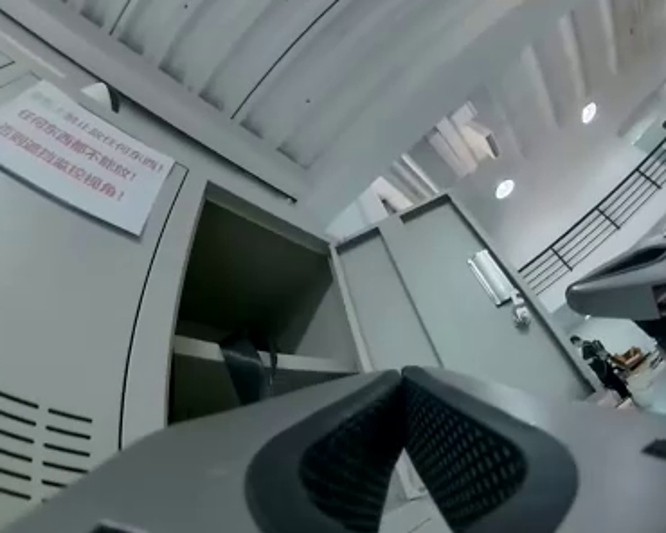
**Question:** Is the distance from the camera to the surface at (443,148) smaller than the distance from the camera to the surface at (207,242)?
A. No
B. Yes
**Answer:** A.

**Question:** Based on this photo, what's the distance between the surface at (443,148) and the surface at (531,164)?
A. 2.61 m
B. 1.39 m
**Answer:** A.

**Question:** Which is farther out, the surface at (492,170) or the surface at (236,47)?
A. the surface at (236,47)
B. the surface at (492,170)
**Answer:** B.

